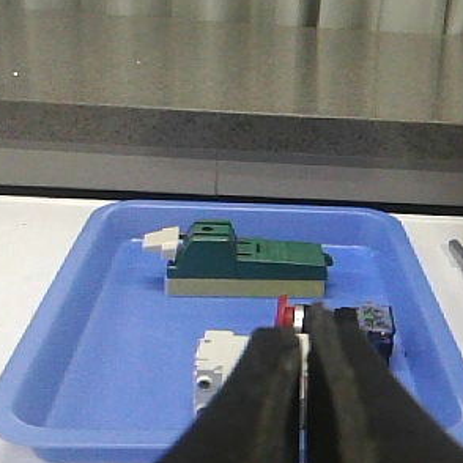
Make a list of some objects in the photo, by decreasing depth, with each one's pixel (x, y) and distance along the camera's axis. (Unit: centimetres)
white plastic part: [166, 241]; 56.8 cm
green block: [211, 259]; 56.5 cm
black and red part: [377, 322]; 49.5 cm
white plastic part: [218, 351]; 43.8 cm

